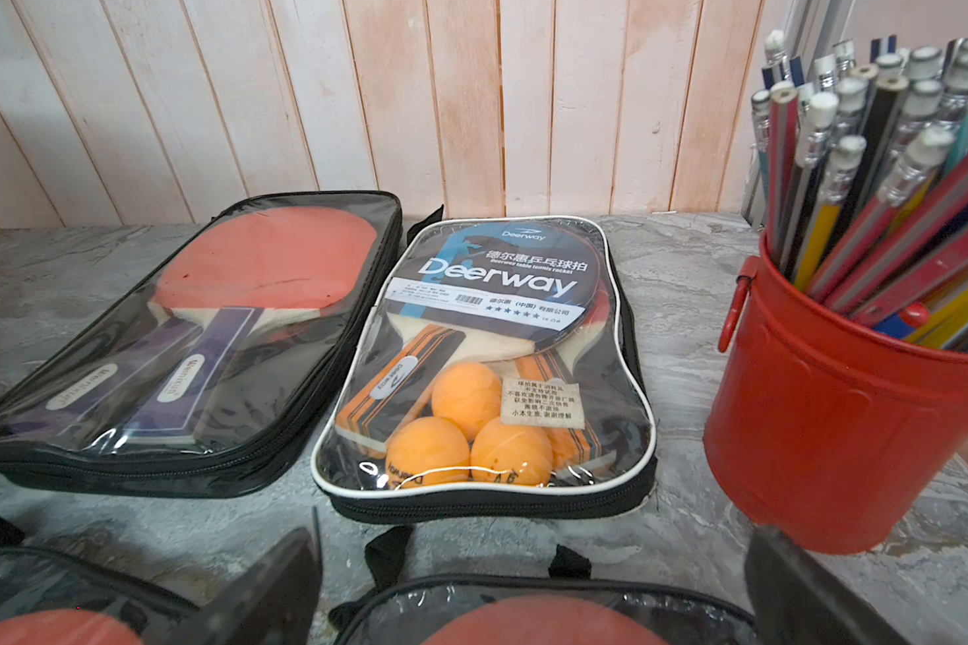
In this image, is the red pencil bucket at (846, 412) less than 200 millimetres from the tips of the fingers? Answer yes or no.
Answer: yes
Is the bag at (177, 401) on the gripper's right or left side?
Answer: left
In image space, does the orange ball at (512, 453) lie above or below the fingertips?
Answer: above
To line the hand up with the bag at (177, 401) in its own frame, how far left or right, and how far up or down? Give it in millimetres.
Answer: left by 199 millimetres; down by 64 millimetres
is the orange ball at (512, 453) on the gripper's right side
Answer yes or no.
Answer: no
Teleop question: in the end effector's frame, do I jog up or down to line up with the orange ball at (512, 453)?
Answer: down
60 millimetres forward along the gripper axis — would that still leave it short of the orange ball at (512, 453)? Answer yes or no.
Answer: yes
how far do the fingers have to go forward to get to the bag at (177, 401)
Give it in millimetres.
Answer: 128 millimetres
